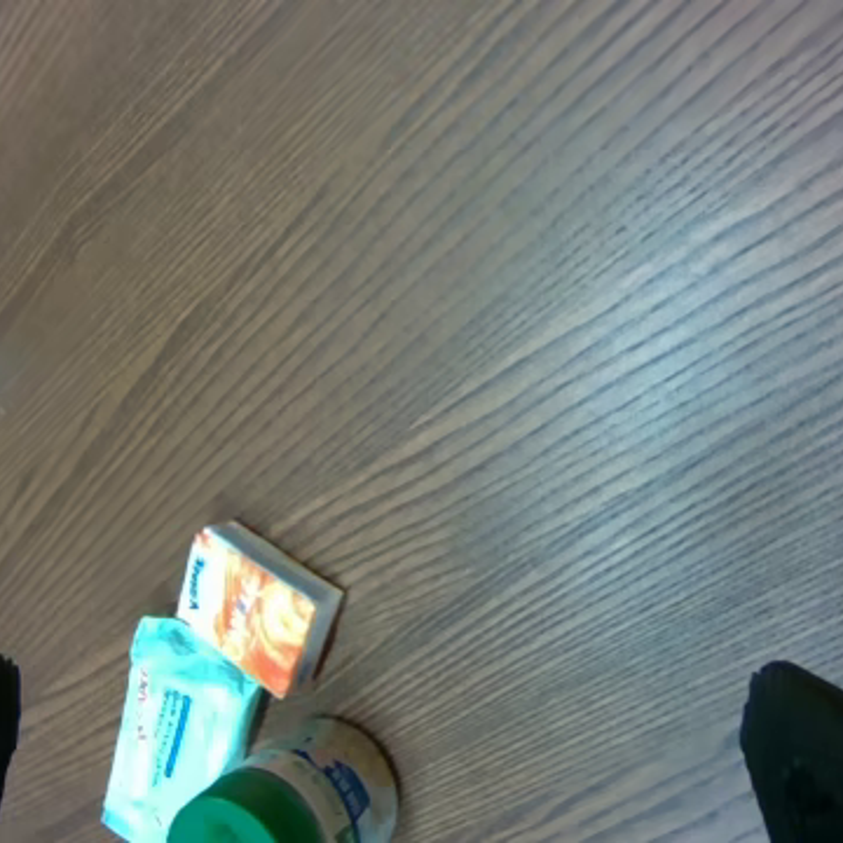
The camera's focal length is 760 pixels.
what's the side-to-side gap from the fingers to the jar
left 3.1 centimeters

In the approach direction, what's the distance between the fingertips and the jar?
14.5 centimeters

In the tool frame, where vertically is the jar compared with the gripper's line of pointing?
down 19.5 centimeters

